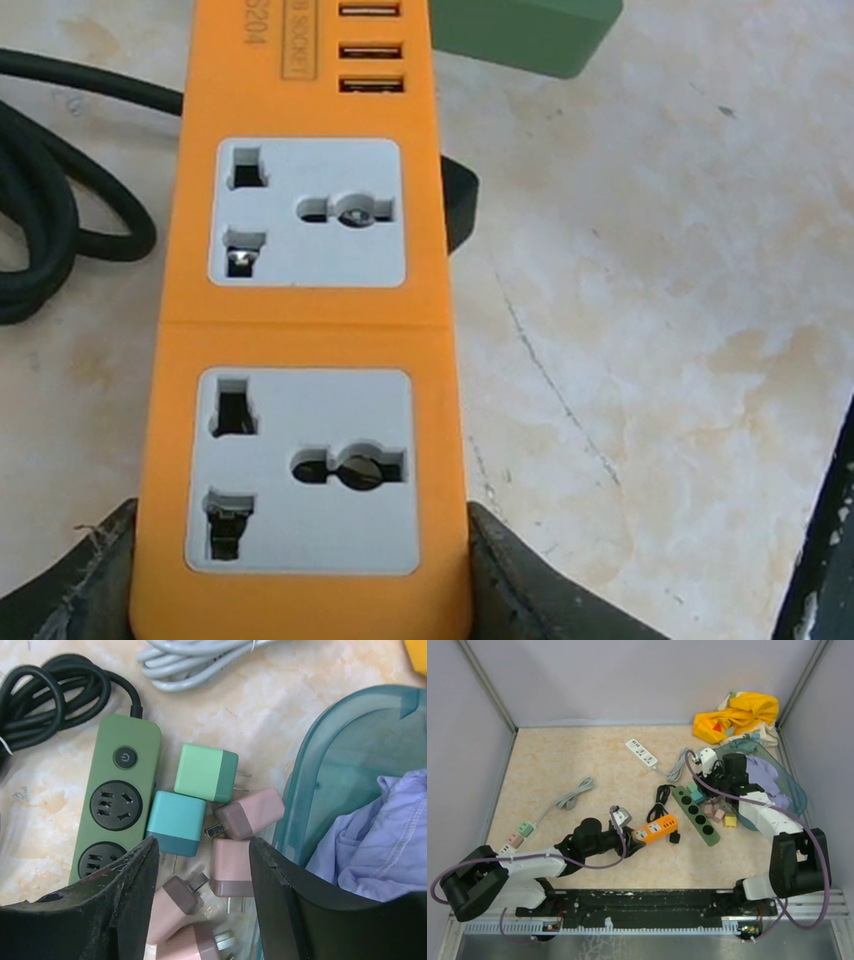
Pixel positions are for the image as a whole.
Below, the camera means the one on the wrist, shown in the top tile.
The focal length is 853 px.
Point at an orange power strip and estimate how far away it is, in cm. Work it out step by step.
Location: (299, 335)
Edge pixels: (160, 327), (451, 327)
Apparent span = 451 − 160 = 291 px
Actual span ≈ 4.8 cm
Distance = focal length × actual span ÷ apparent span = 853 × 4.8 ÷ 291 = 14.1 cm
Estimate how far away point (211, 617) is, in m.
0.12
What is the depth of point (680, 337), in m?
0.28
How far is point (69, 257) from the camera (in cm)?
21.2
